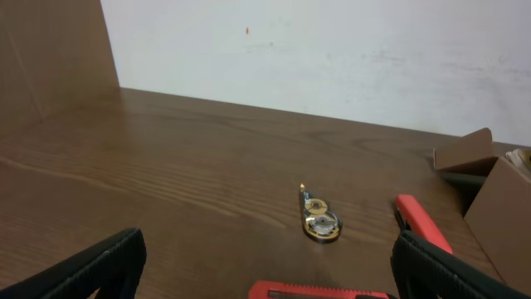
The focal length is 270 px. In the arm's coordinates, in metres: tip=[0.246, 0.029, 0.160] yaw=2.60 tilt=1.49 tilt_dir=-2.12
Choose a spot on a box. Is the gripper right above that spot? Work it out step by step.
Box: pixel (499, 213)
Where the gripper would land: below the picture
Gap right in the picture: about 0.264 m
Gap up in the picture: about 0.154 m
Picture right, in the arm's axes = (cos(yaw), sin(yaw)) = (cos(2.60), sin(2.60)) = (-0.857, 0.516)
Picture up, in the arm's axes = (-sin(yaw), cos(yaw)) = (-0.516, -0.857)
Move = gap right * picture right + gap up * picture up = 0.264 * (-0.857, 0.516) + 0.154 * (-0.516, -0.857) = (-0.306, 0.004) m
Target = tip + move = (0.246, 0.029) + (-0.306, 0.004) = (-0.060, 0.033) m
Length of the move = sqrt((-0.306)^2 + 0.004^2) = 0.306 m
Lined up (within 0.02 m)? 0.306 >= 0.02, so no
